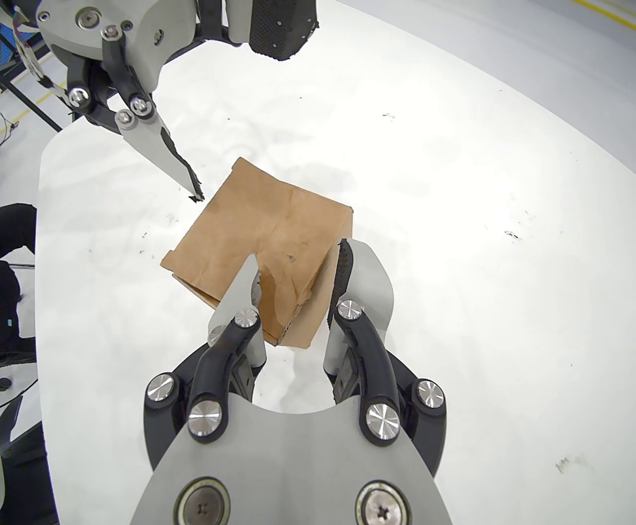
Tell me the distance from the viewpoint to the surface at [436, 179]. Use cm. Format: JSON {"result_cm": 21.9}
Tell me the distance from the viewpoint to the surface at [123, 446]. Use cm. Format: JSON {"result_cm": 18.3}
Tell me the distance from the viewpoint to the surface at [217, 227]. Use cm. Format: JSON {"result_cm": 13.3}
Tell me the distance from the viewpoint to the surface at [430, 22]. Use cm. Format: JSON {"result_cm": 135.4}
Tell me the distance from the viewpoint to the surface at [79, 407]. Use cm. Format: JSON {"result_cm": 20.4}
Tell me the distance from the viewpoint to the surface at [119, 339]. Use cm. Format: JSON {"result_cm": 22.1}
